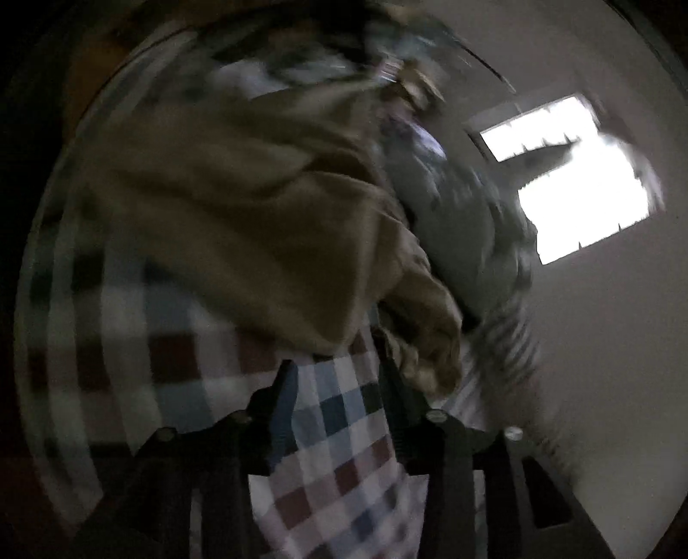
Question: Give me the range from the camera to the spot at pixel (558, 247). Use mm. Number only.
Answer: 1098

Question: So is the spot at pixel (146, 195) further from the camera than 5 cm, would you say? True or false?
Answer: true

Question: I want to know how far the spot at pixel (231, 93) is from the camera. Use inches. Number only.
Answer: 7.6

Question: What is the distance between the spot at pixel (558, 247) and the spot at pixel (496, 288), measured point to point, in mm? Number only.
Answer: 1026

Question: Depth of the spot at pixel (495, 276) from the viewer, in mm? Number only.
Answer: 567

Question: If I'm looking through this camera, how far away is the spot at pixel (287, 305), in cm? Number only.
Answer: 16.1

